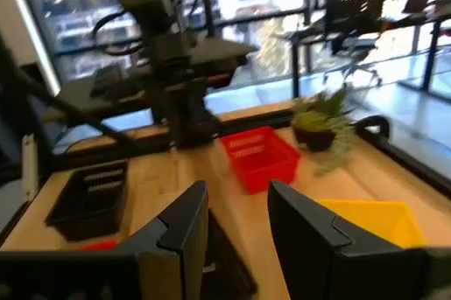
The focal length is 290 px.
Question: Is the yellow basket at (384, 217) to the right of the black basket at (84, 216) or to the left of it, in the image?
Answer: right

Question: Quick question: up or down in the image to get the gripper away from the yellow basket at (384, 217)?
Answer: up

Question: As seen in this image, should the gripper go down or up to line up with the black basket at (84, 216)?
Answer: down

